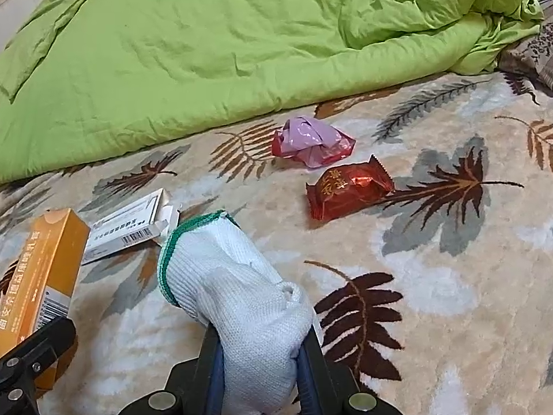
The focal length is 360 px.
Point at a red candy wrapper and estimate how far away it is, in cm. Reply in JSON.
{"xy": [348, 189], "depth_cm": 27.2}
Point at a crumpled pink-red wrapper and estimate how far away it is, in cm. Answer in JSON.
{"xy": [308, 142], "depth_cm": 31.3}
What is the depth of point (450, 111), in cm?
36.3
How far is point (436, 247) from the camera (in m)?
0.229
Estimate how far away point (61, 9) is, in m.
0.547
